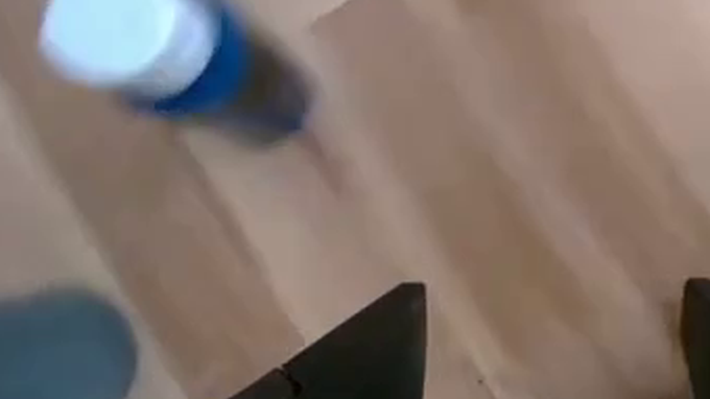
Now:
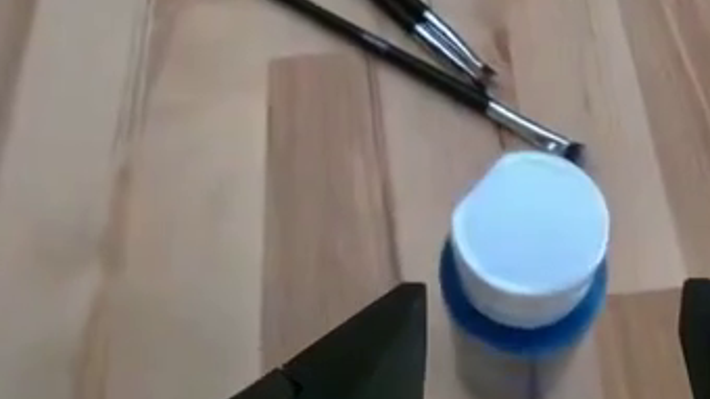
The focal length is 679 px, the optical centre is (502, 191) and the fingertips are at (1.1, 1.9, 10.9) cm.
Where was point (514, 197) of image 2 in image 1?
out of view
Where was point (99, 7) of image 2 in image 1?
out of view
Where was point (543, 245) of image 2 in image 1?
[130, 28]
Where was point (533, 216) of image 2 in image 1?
[112, 7]
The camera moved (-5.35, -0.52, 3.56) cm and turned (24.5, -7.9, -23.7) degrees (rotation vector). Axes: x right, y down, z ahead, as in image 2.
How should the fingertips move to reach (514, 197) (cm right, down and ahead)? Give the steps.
Match in image 1: out of view, so can't triangulate
Estimated depth ~ 11.3 cm
Right of the camera = (x - centre x) * depth / focal length = (514 - 502) * 11.3 / 679 = 0.2 cm
Down from the camera = (y - centre y) * depth / focal length = (197 - 191) * 11.3 / 679 = 0.1 cm
Offset = (right, down, depth) - fingertips = (0.2, 0.1, 11.3) - (1.1, 1.9, 10.9) = (-0.9, -1.8, 0.4) cm
Between the fingers? maybe
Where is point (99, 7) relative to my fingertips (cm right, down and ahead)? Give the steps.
Match in image 1: out of view, so can't triangulate
Estimated depth ~ 25.7 cm
Right of the camera ~ -15.5 cm
Down from the camera ~ -7.1 cm
Offset = (right, down, depth) - fingertips = (-15.5, -7.1, 25.7) - (1.1, 1.9, 10.9) = (-16.6, -9.0, 14.8) cm
Between the fingers? no
